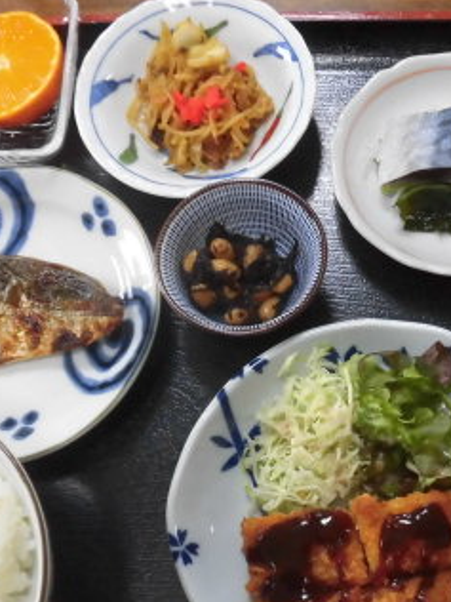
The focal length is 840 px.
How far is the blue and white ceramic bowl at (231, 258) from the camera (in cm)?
34.0
